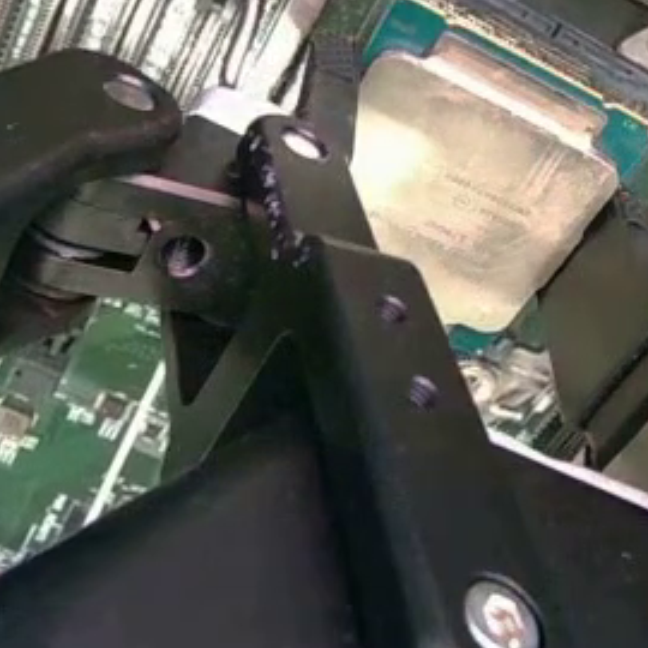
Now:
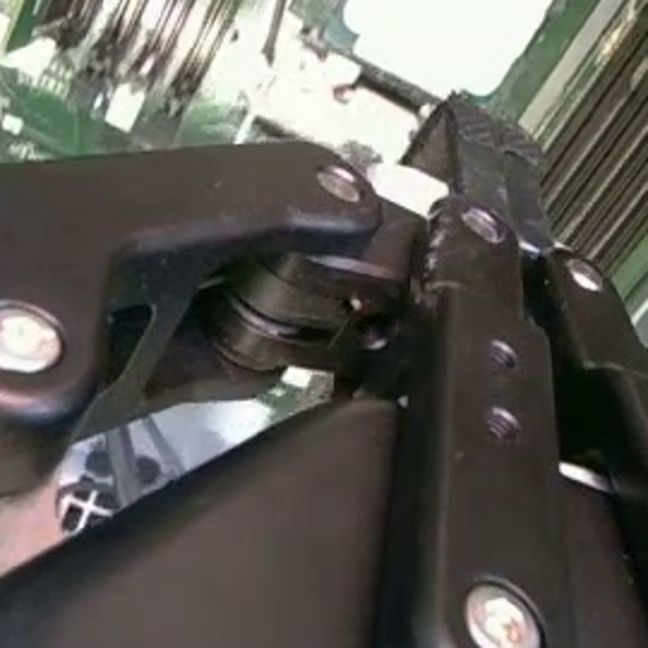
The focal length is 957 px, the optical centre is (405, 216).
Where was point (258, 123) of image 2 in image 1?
hidden
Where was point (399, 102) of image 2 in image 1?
hidden
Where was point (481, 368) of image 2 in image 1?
on the gripper
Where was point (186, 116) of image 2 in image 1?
hidden
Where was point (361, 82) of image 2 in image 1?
hidden
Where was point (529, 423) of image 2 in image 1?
on the gripper
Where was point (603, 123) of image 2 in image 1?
out of view
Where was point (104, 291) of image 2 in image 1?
on the gripper
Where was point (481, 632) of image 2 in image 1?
on the gripper
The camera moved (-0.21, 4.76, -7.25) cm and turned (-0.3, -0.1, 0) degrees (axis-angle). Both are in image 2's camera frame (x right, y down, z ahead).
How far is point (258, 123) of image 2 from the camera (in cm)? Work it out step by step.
Same point in image 1: hidden, so can't triangulate
Depth by eye ≈ 25.2 cm
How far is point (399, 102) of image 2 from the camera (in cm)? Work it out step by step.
Same point in image 1: hidden, so can't triangulate
Depth by eye ≈ 24.4 cm
